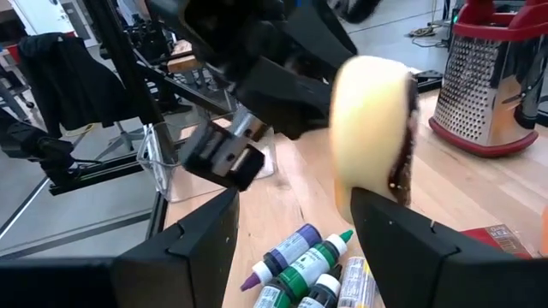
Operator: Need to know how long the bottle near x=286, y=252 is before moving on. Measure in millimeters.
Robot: 120
